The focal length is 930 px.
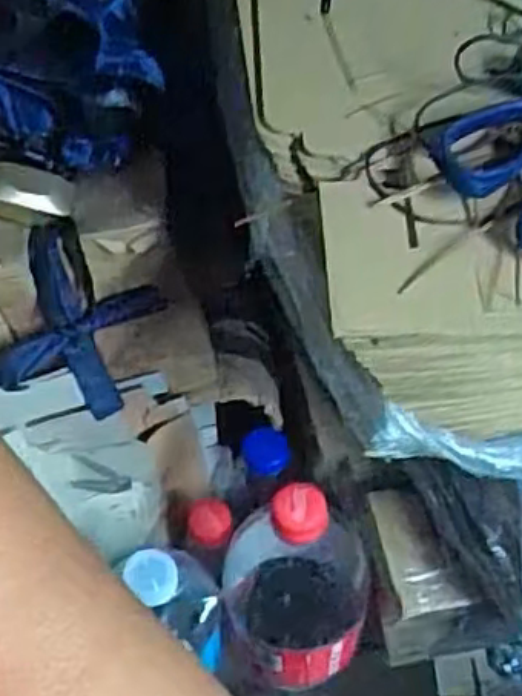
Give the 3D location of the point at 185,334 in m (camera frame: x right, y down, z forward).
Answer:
(-0.050, -0.009, 0.609)

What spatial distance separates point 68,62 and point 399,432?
27.8 centimetres

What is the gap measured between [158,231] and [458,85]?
0.596 feet

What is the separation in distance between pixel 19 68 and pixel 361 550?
354 mm

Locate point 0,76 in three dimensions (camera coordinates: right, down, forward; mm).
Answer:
(-141, -147, 506)

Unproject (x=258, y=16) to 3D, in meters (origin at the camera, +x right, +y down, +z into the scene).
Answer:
(-0.001, -0.166, 0.473)

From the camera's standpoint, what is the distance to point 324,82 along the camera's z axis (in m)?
0.44

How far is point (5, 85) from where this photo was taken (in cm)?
51.1

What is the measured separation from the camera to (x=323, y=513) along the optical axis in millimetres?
495

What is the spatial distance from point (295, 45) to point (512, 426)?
0.21m

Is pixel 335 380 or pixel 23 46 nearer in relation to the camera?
pixel 335 380

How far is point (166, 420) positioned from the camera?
0.62 meters

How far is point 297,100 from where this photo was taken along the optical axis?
1.436 feet

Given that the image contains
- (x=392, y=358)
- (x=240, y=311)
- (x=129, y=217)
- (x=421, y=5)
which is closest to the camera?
(x=392, y=358)

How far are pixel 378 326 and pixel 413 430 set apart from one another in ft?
0.15

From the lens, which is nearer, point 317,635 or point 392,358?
point 392,358

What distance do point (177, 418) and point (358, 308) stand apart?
0.28 m

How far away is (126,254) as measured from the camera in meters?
0.53

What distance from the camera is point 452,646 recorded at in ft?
2.03

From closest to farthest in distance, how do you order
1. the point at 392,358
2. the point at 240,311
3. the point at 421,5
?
the point at 392,358 → the point at 421,5 → the point at 240,311

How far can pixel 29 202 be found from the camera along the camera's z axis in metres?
0.53

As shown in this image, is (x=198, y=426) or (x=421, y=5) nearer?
(x=421, y=5)

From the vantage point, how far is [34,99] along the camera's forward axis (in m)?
0.52
